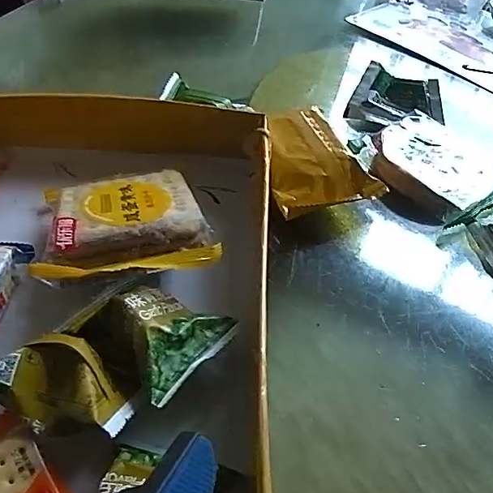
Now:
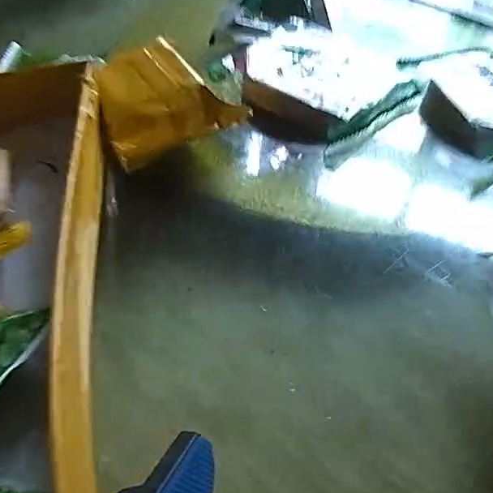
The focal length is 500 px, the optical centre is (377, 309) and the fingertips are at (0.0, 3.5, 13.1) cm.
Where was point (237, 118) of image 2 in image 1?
[375, 192]
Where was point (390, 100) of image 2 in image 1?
out of view
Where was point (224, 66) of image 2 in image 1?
[361, 141]
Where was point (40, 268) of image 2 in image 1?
[213, 283]
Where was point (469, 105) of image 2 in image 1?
out of view
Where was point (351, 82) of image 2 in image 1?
[464, 177]
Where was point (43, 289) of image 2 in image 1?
[219, 301]
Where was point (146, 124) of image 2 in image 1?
[305, 182]
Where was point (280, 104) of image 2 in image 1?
[407, 185]
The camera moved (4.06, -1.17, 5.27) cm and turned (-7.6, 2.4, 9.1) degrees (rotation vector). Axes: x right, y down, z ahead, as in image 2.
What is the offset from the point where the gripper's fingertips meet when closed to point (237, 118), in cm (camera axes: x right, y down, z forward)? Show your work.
In image 1: (375, 192)
Lens distortion: too large to triangulate
Estimated depth ≈ 22.0 cm
Right of the camera ≈ -6.7 cm
Down from the camera ≈ -9.1 cm
From the fingertips = (right, down, depth) - fingertips = (-6.7, -9.1, 22.0) - (0.0, 3.5, 13.1) = (-6.7, -12.6, 8.9) cm
Between the fingers? no
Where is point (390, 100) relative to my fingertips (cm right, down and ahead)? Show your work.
In image 1: out of view, so can't triangulate
Estimated depth ≈ 25.6 cm
Right of the camera ≈ 0.7 cm
Down from the camera ≈ -11.3 cm
From the fingertips = (right, down, depth) - fingertips = (0.7, -11.3, 25.6) - (0.0, 3.5, 13.1) = (0.7, -14.8, 12.5) cm
Between the fingers? no
